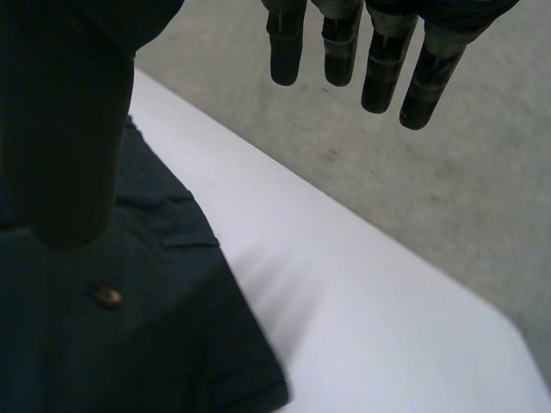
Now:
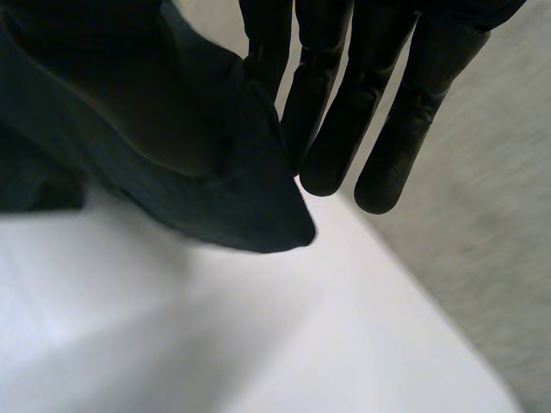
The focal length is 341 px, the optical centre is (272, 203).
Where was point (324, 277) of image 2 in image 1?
[326, 263]
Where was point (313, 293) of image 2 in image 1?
[324, 282]
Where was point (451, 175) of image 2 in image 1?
[404, 136]
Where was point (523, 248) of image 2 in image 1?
[480, 184]
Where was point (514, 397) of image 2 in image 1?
[504, 314]
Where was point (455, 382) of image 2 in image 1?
[461, 319]
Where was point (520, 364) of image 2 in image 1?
[502, 285]
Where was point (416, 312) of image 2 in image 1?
[409, 269]
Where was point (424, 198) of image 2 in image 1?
[386, 163]
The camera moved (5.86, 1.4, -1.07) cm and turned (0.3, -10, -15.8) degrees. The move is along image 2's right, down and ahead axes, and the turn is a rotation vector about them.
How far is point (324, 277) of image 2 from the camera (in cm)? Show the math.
Same point in image 1: (326, 263)
Lens distortion: small
Corrected for the turn = (326, 263) rotated by (-0.3, 10, 15.8) degrees = (369, 289)
Parallax in x = 369 - 324 = 45 px
Pixels from centre = 369 - 272 = 97 px
Depth = (focal length · move right - pixels from centre · move ahead) / parallax = (341 · 5.86 - 97 · (-1.07)) / 45 = (1998.26 - (-103.79)) / 45 = 2102.05 / 45 = 46.7 cm
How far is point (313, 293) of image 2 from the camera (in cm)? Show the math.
Same point in image 1: (324, 282)
Lens distortion: small
Corrected for the turn = (324, 282) rotated by (-0.3, 10, 15.8) degrees = (361, 307)
Parallax in x = 361 - 313 = 48 px
Pixels from centre = 361 - 272 = 89 px
Depth = (focal length · move right - pixels from centre · move ahead) / parallax = (341 · 5.86 - 89 · (-1.07)) / 48 = (1998.26 - (-95.23)) / 48 = 2093.49 / 48 = 43.6 cm
